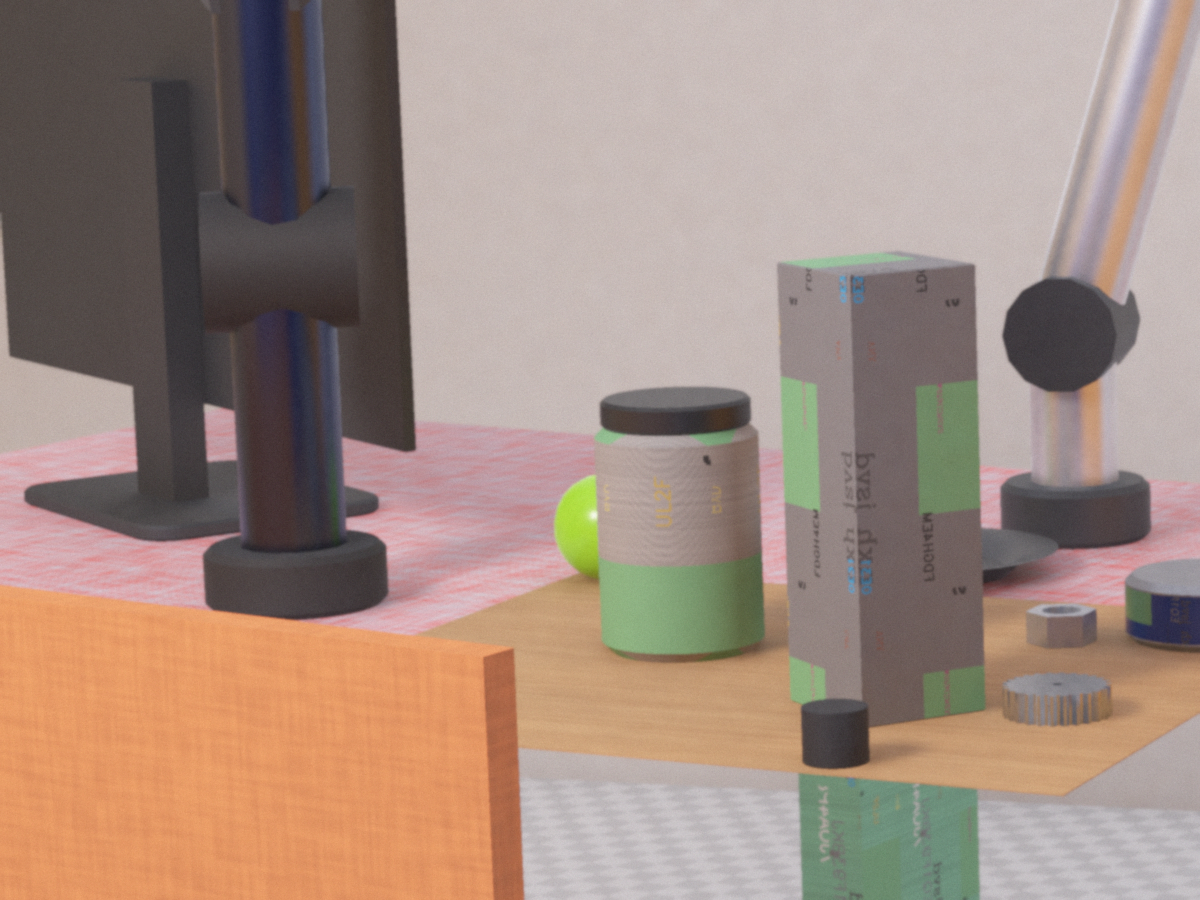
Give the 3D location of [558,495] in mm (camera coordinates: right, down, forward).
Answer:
(-27, 30, 2626)

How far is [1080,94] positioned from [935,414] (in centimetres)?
285.1

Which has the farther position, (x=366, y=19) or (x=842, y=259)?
(x=366, y=19)

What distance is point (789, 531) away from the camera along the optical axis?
198.0cm

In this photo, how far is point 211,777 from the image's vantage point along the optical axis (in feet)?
5.648

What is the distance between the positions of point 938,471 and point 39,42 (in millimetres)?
1037

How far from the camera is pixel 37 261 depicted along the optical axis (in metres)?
2.809

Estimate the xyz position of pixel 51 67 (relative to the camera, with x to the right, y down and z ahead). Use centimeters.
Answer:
(-37.4, -26.1, 275.1)

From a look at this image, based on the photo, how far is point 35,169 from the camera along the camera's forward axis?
2.794 metres

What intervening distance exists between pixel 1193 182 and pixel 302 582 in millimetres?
2623

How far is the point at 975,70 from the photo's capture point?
15.616ft

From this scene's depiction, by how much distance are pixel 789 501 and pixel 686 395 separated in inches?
6.14

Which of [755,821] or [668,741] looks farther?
[755,821]

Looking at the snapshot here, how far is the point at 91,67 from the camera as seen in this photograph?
2.694 metres

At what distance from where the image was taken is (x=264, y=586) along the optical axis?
2244 mm

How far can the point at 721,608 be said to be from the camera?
209.0 centimetres

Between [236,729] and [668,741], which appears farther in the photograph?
[668,741]
